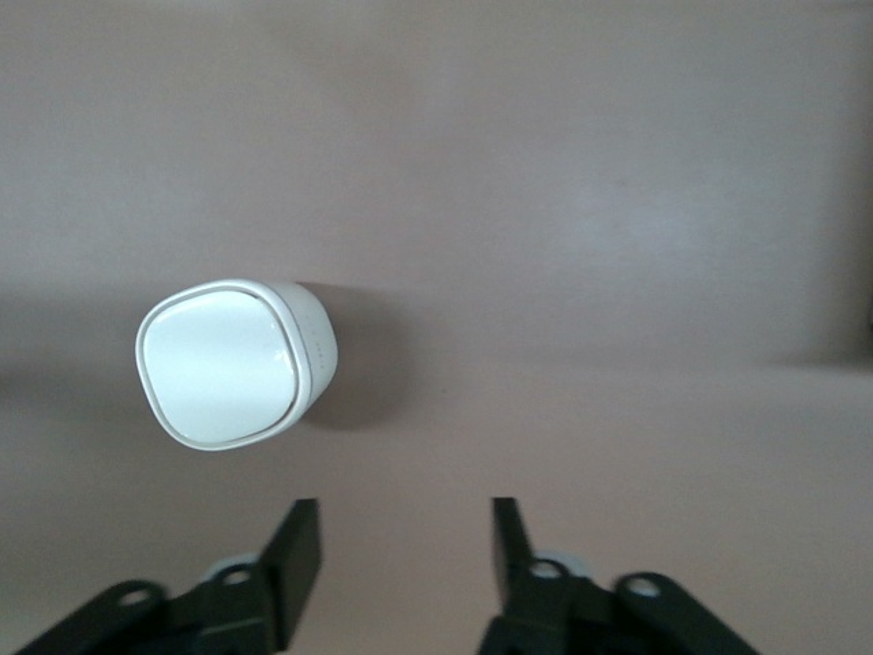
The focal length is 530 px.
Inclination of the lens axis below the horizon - 82°
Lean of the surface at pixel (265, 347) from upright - 90°
